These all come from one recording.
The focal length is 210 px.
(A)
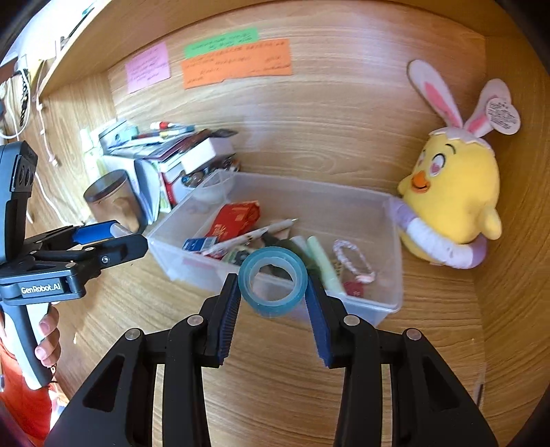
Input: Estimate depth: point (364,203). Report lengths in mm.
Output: approximately 256 millimetres
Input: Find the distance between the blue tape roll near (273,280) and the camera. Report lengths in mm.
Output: approximately 164 millimetres
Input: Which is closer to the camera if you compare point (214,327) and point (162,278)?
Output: point (214,327)
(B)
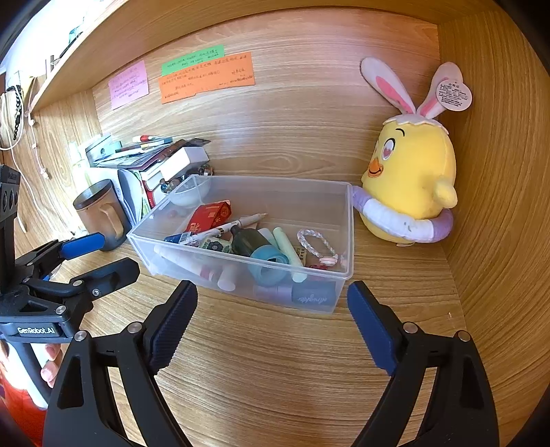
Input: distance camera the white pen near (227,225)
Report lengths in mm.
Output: approximately 292 millimetres
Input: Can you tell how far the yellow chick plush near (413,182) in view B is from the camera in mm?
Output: approximately 192 millimetres
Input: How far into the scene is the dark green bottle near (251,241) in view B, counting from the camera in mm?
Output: approximately 234 millimetres
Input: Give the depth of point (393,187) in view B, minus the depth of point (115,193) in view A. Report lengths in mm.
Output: -51 millimetres
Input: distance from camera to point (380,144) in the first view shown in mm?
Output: approximately 286 millimetres
